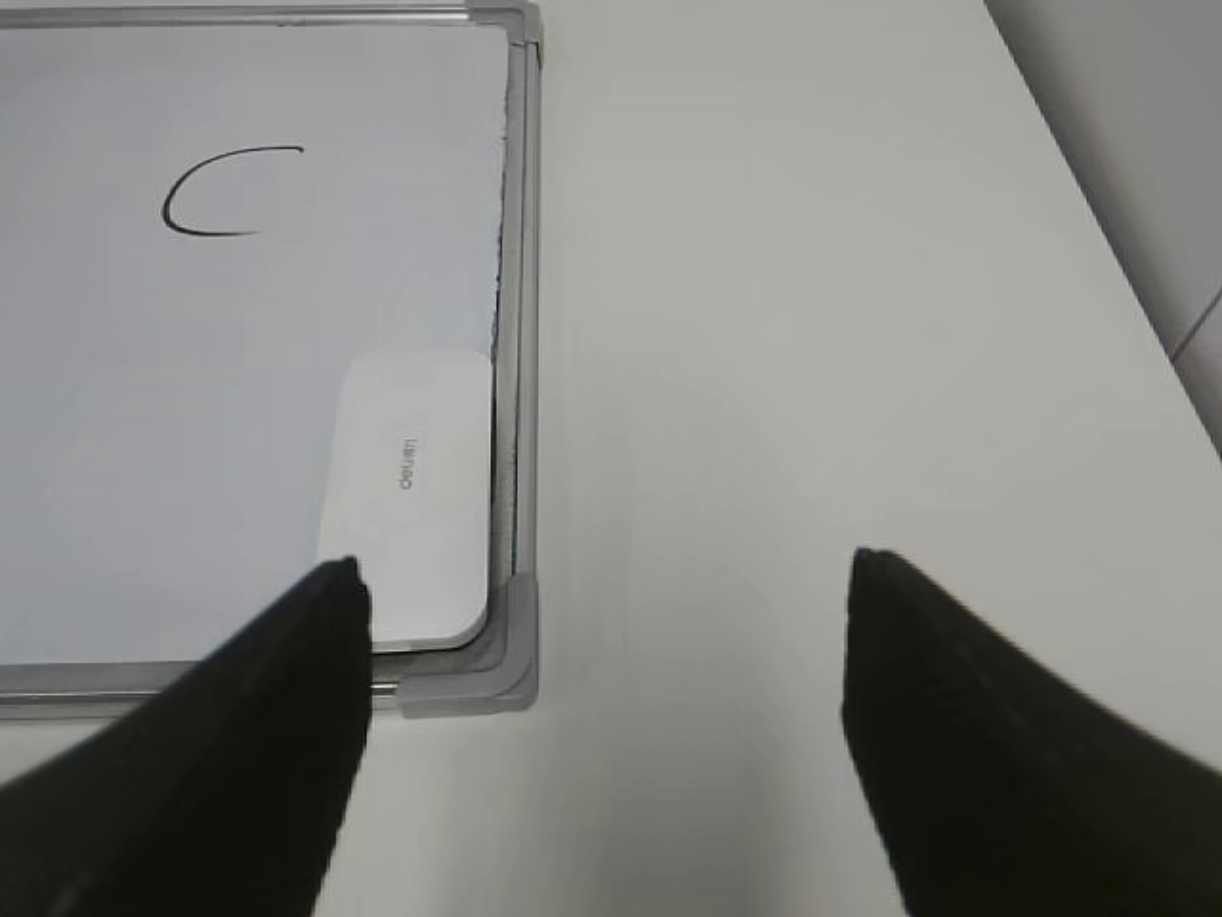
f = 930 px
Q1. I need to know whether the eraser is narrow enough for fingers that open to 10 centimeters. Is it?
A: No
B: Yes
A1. B

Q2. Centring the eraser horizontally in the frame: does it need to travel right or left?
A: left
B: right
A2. B

